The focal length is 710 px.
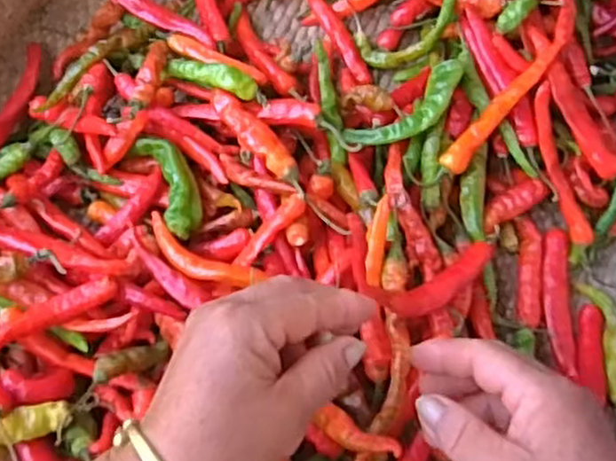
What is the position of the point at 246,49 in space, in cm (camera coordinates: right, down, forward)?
(-4.6, -13.5, 50.7)

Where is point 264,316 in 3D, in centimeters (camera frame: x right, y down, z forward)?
(-1.9, 3.4, 30.0)

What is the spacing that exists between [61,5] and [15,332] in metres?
0.296

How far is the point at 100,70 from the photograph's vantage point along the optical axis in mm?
482

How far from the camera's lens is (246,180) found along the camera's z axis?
1.476 feet

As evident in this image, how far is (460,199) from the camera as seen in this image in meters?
0.462

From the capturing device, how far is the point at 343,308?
1.065 feet

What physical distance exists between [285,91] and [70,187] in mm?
166

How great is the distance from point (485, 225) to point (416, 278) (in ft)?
0.211

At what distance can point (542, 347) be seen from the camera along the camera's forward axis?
1.495 feet

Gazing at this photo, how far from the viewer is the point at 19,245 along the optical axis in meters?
0.418

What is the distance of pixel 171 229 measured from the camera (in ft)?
1.459

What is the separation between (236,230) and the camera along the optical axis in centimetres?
45.5

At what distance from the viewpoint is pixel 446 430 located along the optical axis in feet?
1.060

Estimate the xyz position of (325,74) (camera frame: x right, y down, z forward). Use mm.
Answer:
(11, -104, 460)

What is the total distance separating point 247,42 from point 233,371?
296 millimetres
